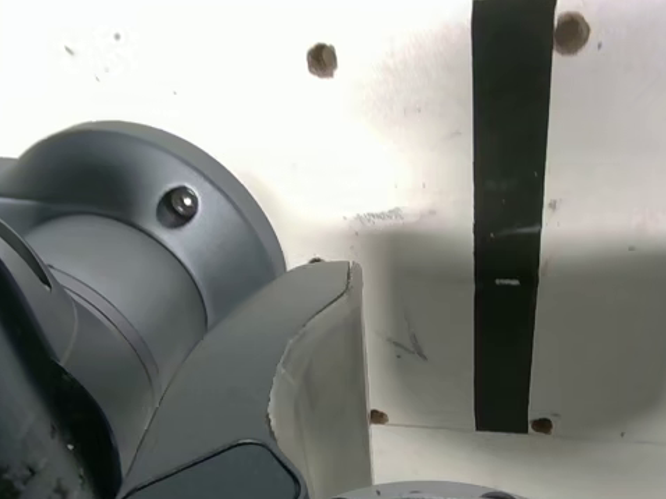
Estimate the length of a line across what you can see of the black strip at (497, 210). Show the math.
Actual size ≈ 2.0 cm
Endpoints: (474, 209), (541, 213)
Apparent size = √((541 - 474)² + (213 - 209)²) = 67 px
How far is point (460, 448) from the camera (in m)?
0.224
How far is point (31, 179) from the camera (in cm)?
16.6
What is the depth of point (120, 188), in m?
0.163
